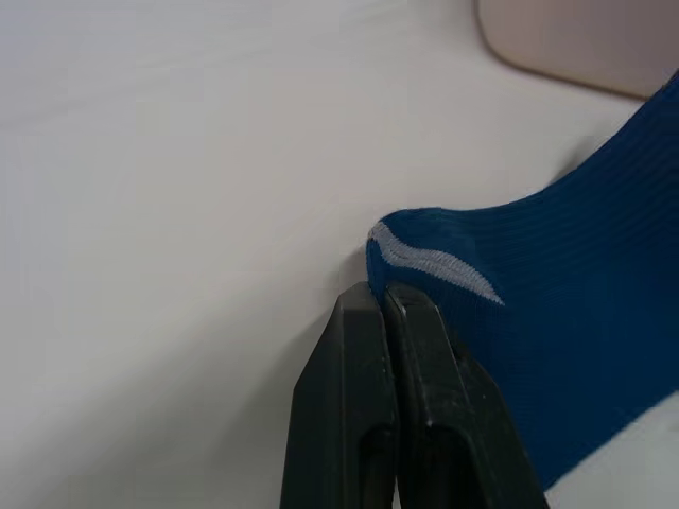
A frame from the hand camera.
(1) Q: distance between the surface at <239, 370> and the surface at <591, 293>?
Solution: About 9.6 centimeters
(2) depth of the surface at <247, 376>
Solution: About 10.9 centimeters
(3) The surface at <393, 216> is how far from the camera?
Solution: About 11.9 centimeters
